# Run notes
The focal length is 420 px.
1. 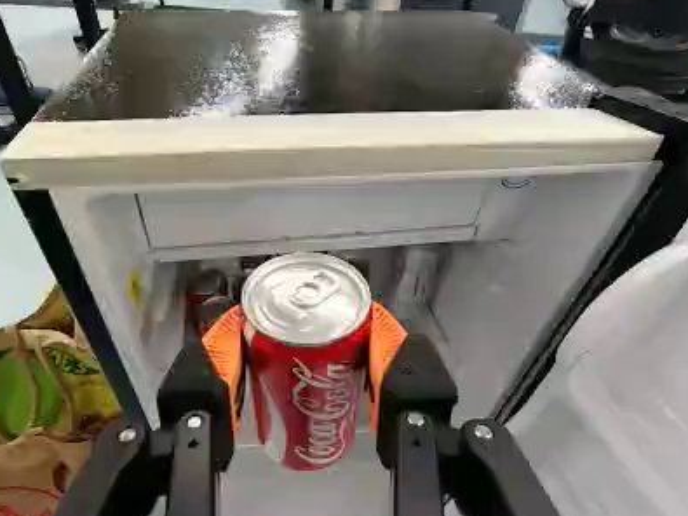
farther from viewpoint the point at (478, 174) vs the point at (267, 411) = the point at (478, 174)
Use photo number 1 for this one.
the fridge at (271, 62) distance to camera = 0.383 m
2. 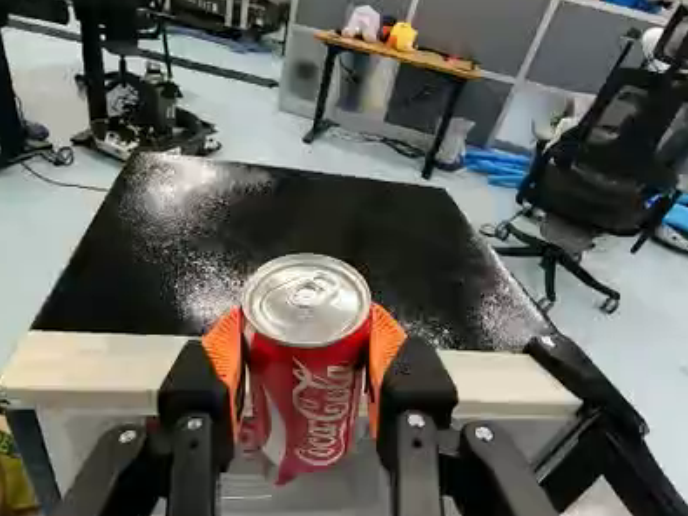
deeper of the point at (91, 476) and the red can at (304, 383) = the red can at (304, 383)
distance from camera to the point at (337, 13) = 2.977 m
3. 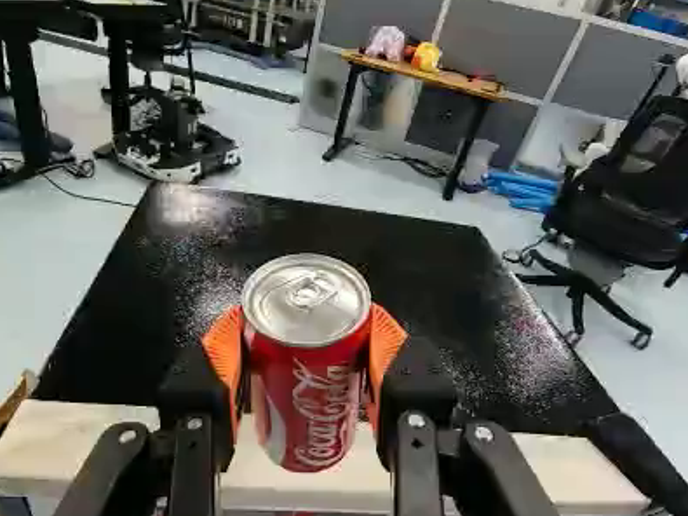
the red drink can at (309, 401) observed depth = 0.184 m
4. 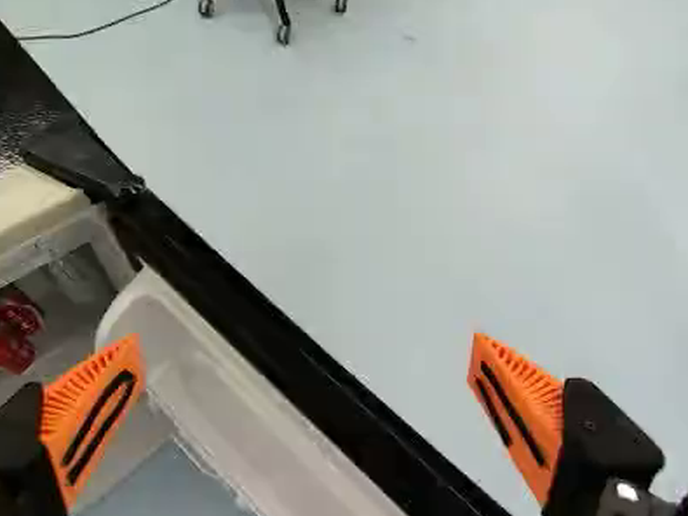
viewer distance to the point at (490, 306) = 1.245 m
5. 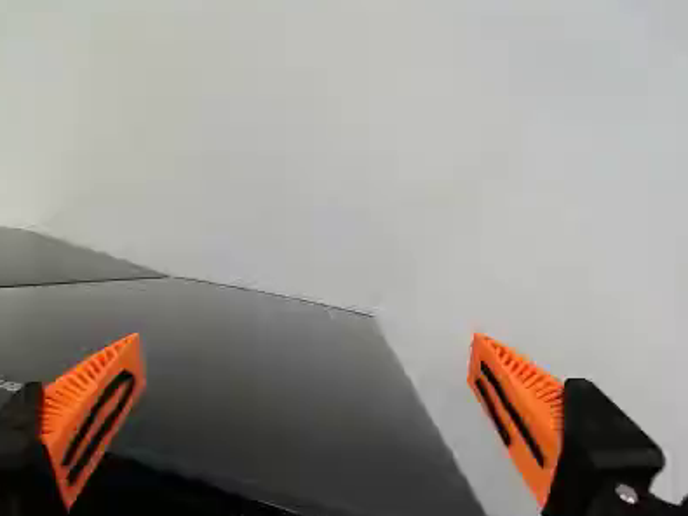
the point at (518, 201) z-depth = 0.945 m
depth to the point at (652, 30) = 0.958 m
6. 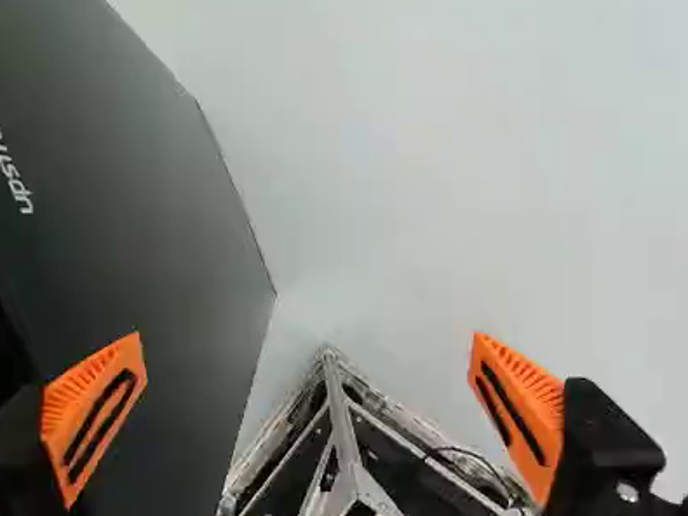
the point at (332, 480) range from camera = 0.496 m
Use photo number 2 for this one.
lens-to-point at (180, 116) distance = 2.370 m
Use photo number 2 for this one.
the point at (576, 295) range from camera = 2.113 m
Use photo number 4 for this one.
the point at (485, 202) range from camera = 1.448 m
